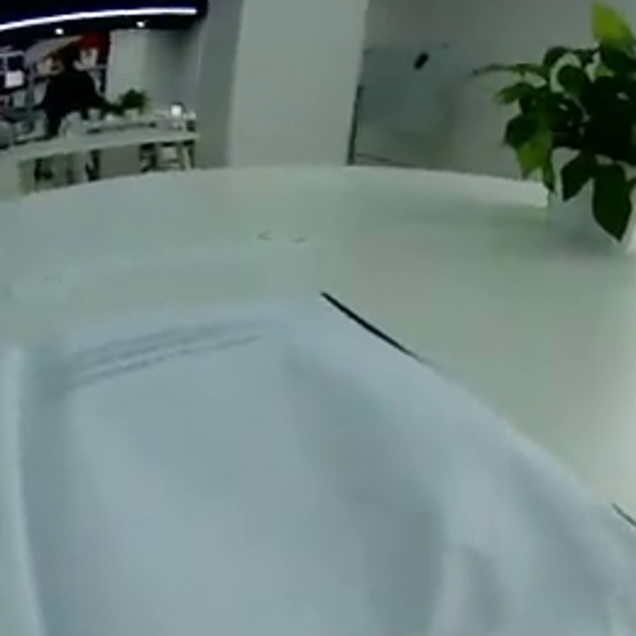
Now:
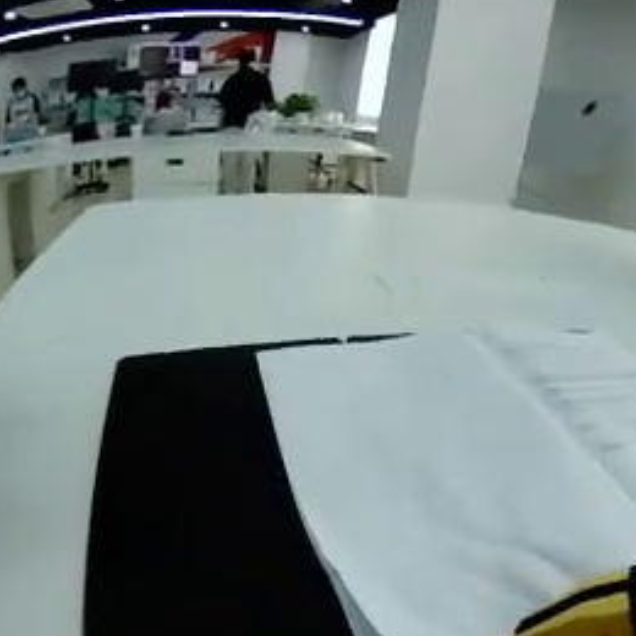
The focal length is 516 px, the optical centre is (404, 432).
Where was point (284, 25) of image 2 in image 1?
[119, 23]
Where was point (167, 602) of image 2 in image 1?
out of view
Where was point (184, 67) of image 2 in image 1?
[9, 79]
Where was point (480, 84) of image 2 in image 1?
[299, 50]
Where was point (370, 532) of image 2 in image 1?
out of view
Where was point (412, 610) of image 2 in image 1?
out of view
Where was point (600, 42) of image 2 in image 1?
out of view
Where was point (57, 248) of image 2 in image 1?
out of view
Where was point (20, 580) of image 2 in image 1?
out of view
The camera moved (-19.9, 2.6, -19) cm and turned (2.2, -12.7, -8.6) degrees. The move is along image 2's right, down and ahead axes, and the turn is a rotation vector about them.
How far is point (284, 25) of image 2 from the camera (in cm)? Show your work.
In image 1: (119, 23)
Lens distortion: too large to triangulate
Depth ~ 501.9 cm
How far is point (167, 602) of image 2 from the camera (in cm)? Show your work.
In image 1: out of view, so can't triangulate
Depth ~ 20.2 cm
